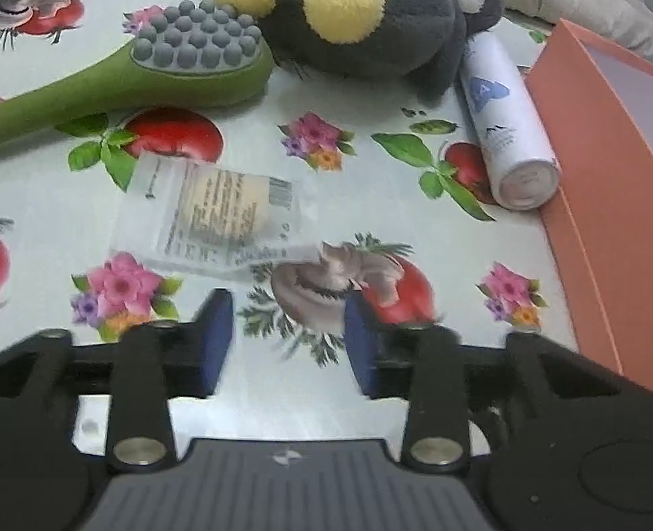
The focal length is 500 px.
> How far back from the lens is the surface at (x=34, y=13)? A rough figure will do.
Somewhere near 346 mm.
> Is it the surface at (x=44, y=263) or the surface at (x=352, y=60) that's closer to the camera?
Looks like the surface at (x=44, y=263).
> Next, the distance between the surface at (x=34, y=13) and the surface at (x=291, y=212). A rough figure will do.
Roughly 296 mm in a straight line.
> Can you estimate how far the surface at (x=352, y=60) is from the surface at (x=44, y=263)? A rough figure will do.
~262 mm
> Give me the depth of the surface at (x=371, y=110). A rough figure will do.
Depth: 408 mm.
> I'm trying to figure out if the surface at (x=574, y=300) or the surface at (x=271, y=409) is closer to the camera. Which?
That would be the surface at (x=271, y=409).
